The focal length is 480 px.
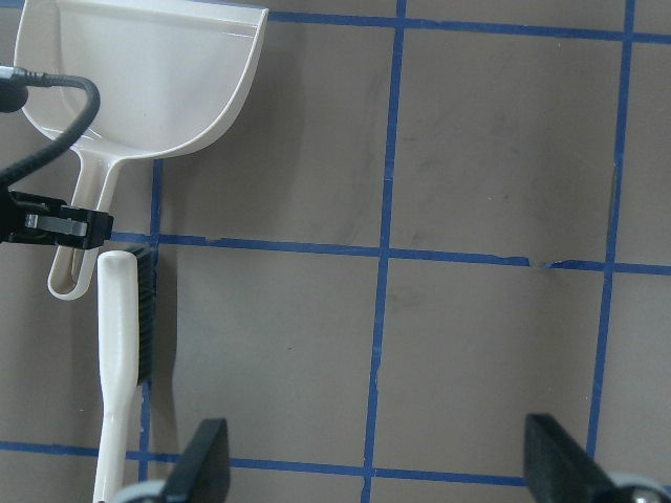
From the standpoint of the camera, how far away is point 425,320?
514mm

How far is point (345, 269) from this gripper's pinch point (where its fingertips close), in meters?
0.355

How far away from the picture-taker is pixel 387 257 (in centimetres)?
51.1

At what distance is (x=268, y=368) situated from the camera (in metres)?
0.520

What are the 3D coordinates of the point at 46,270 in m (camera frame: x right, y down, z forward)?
(-0.316, 0.024, 0.518)

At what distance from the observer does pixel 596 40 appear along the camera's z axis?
49.6 cm

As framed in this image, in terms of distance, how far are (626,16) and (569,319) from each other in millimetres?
318

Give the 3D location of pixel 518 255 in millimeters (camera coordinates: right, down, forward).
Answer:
(185, 7, 509)

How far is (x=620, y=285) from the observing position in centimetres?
50.9

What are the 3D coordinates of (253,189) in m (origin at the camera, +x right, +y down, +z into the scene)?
(-0.093, -0.062, 0.510)

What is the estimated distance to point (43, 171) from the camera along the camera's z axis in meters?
0.513

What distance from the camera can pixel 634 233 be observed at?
0.506 m

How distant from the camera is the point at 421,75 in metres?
0.501

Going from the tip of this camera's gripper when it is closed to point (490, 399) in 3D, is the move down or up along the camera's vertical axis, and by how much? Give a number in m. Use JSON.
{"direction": "down", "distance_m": 0.102}

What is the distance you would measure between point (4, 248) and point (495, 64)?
0.554 m

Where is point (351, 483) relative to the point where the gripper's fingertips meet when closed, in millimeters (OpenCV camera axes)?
(0, 195, 365)

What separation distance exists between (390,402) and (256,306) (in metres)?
0.177

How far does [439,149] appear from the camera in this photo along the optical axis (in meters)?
0.505

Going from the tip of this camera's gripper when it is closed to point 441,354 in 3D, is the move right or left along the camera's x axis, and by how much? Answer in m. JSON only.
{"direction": "right", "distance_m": 0.096}

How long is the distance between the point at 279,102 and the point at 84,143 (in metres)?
0.192

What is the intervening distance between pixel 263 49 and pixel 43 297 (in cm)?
35.3

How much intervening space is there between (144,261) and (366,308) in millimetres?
237
